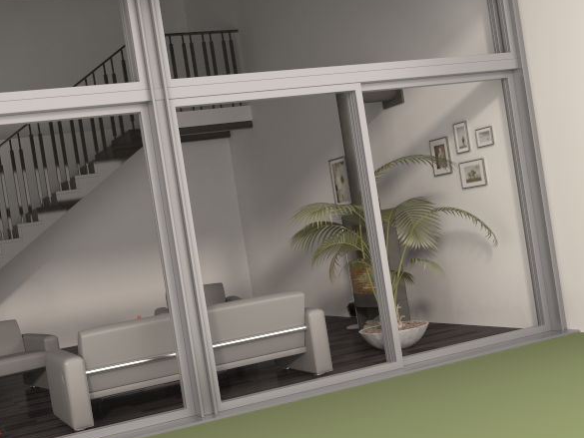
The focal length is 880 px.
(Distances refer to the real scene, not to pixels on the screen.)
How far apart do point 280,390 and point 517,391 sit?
169cm

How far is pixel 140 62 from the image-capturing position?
6041 mm

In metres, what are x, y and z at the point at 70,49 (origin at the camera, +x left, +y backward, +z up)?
(3.43, -13.62, 2.63)

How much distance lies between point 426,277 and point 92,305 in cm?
538

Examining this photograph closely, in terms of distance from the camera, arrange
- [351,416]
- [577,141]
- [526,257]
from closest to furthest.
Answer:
[351,416] → [577,141] → [526,257]

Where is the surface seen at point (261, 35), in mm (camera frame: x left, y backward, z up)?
(423, -12005, 2480)

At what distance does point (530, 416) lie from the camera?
15.9ft

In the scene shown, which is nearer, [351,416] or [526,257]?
[351,416]

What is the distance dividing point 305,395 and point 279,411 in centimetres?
37

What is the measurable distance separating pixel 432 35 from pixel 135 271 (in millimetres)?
6103

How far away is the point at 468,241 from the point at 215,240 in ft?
18.4

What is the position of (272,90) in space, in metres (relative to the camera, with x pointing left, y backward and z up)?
(0.15, -6.46, 0.94)

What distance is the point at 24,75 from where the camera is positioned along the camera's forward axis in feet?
43.6

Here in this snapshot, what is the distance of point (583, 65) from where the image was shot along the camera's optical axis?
692 cm

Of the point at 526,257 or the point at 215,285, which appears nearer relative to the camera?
the point at 526,257

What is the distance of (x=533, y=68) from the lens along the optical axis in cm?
741

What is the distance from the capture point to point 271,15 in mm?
11649

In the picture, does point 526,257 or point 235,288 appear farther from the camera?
point 235,288

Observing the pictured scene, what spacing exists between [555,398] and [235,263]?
8.62m

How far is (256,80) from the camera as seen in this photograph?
21.0 feet

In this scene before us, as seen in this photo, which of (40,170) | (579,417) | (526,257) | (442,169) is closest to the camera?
(579,417)

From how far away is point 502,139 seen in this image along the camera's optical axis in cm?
787

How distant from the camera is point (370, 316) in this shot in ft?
31.0
